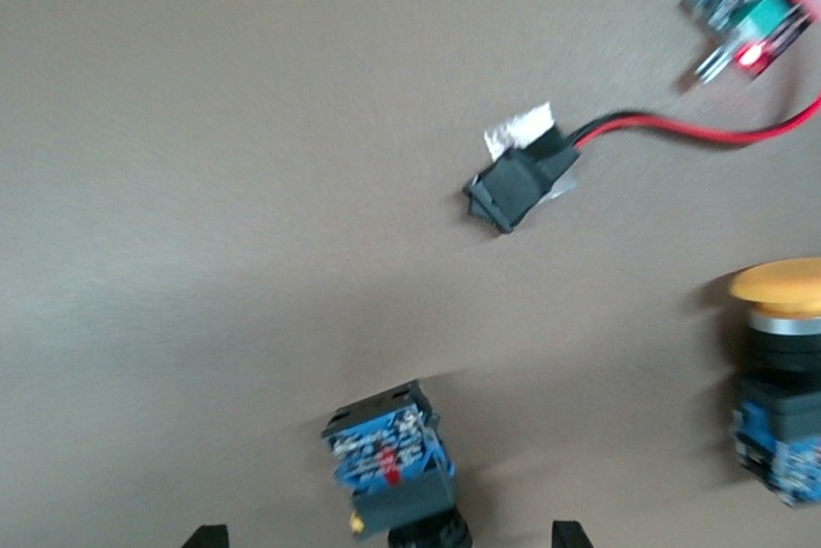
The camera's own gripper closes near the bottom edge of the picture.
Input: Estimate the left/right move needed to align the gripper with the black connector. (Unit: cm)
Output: right by 3.8 cm
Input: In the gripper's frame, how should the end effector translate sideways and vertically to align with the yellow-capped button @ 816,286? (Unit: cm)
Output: right by 13.2 cm; up by 7.5 cm
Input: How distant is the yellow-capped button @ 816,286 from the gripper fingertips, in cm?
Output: 15.2 cm
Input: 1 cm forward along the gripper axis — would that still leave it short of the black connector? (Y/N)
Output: Y
